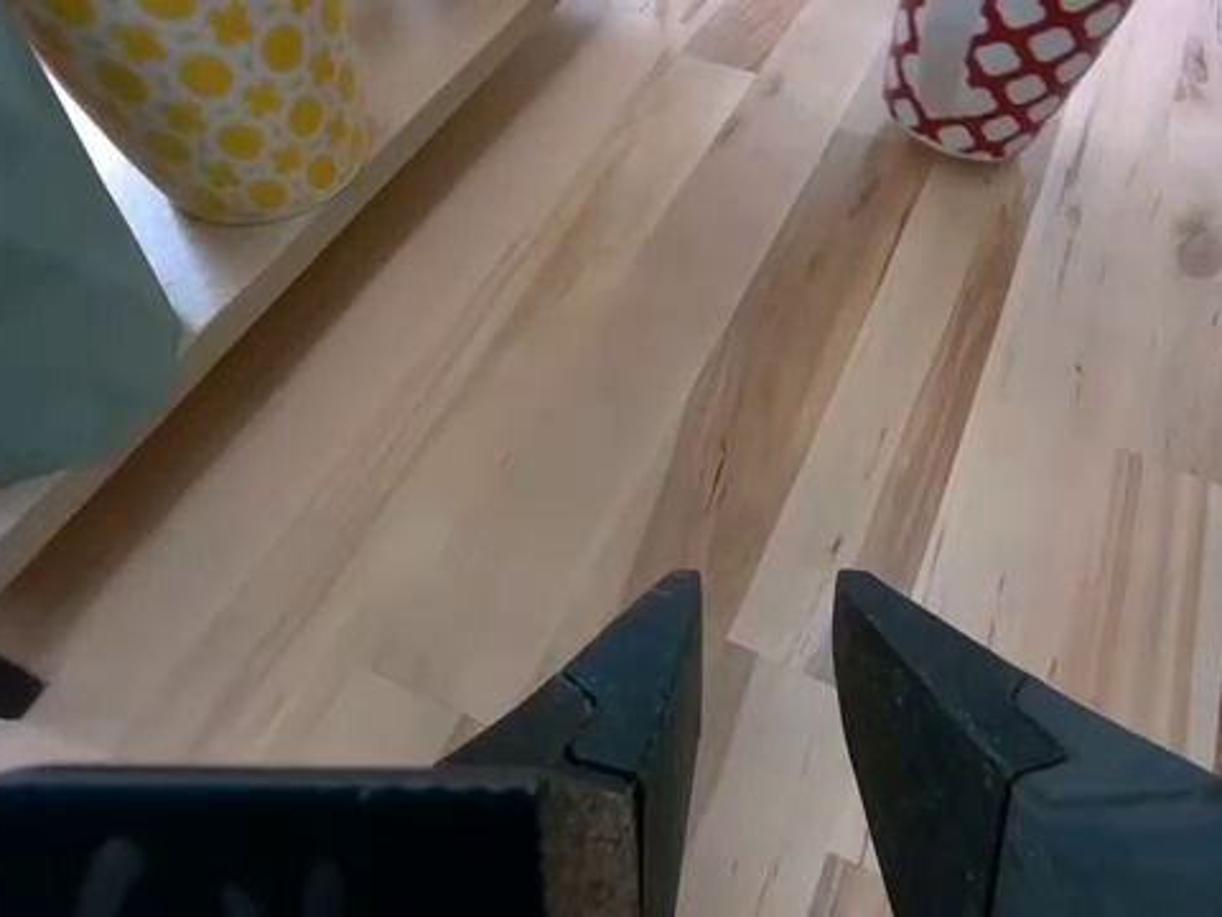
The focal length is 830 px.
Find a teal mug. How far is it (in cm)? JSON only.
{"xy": [31, 329], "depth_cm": 17.2}
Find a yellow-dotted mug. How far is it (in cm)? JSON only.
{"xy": [215, 80], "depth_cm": 20.0}
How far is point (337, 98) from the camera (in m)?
0.231
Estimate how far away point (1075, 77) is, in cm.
30.0
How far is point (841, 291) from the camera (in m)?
0.302
